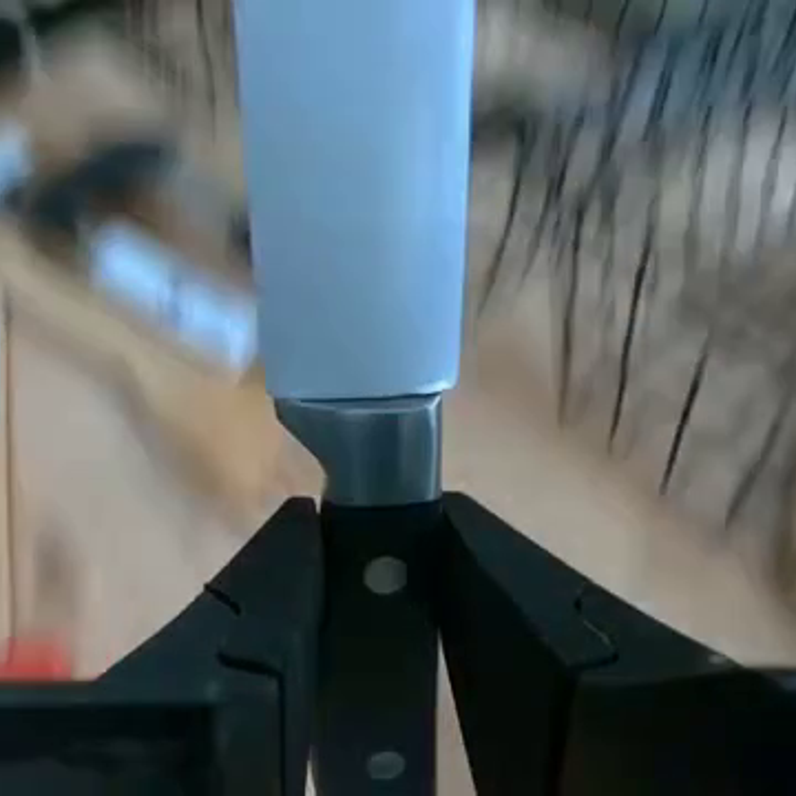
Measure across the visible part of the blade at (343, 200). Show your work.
True span ~ 2.6 cm
Endpoints: (250, 200), (465, 200)
Span in pixels = 465 - 250 = 215 px
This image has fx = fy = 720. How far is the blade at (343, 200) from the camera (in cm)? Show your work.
Distance = focal length * true span / span in pixels = 720 * 2.6 / 215 = 8.7 cm
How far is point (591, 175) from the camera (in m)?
0.413
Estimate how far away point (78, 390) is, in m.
0.370
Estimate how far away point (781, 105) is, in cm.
42.3
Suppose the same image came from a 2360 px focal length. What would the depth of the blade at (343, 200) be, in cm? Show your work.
Distance = focal length * true span / span in pixels = 2360 * 2.6 / 215 = 28.5 cm
